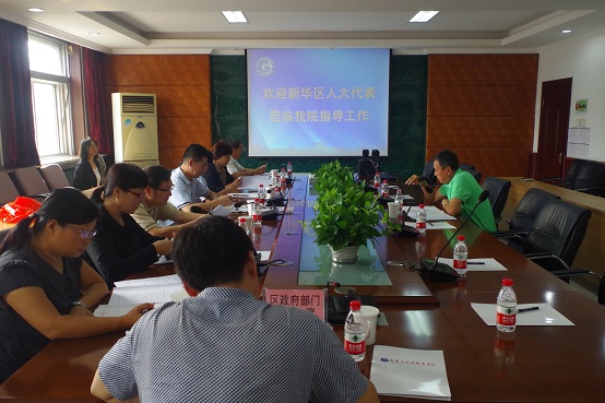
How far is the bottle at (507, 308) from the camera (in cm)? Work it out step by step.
Edge pixels: (507, 278), (505, 332)
True size ≈ 18.3 cm
Apparent size = √((507 − 505)² + (332 − 278)²) = 54 px
Focal length ≈ 520 px
Depth = focal length × true size ÷ apparent size = 520 × 18.3 ÷ 54 = 176.2 cm
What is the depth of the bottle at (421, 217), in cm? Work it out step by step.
Edge pixels: (421, 203), (421, 236)
True size ≈ 20.3 cm
Apparent size = 236 − 203 = 33 px
Depth = focal length × true size ÷ apparent size = 520 × 20.3 ÷ 33 = 319.9 cm
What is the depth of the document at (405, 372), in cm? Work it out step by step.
Edge pixels: (370, 371), (447, 378)
True size ≈ 21.9 cm
Apparent size = √((447 − 370)² + (378 − 371)²) = 77 px
Depth = focal length × true size ÷ apparent size = 520 × 21.9 ÷ 77 = 147.9 cm
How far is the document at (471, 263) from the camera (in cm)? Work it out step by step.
Edge pixels: (440, 262), (500, 262)
True size ≈ 29.3 cm
Apparent size = 500 − 440 = 60 px
Depth = focal length × true size ÷ apparent size = 520 × 29.3 ÷ 60 = 253.9 cm
